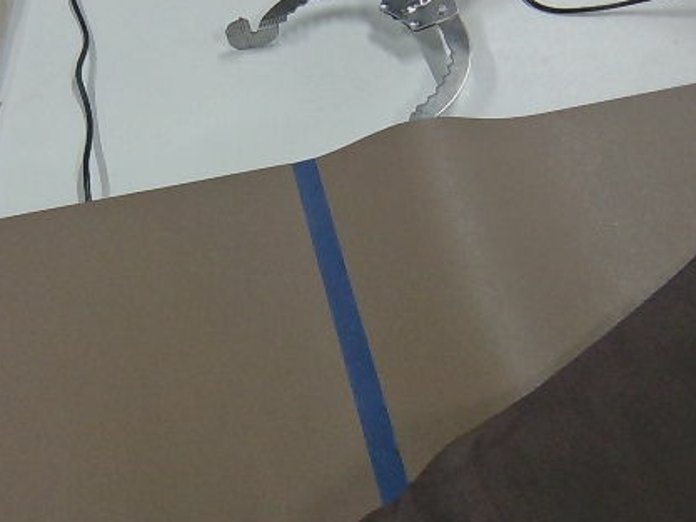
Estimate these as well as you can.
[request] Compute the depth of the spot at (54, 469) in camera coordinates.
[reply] 0.259 m.
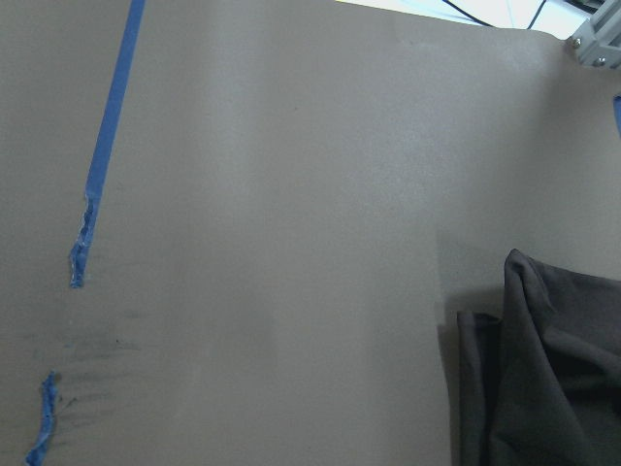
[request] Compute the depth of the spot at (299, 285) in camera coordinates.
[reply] 0.274 m.
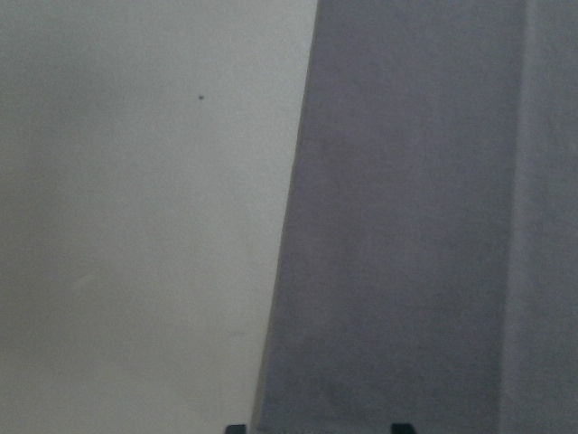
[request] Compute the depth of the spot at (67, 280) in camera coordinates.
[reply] 0.164 m.
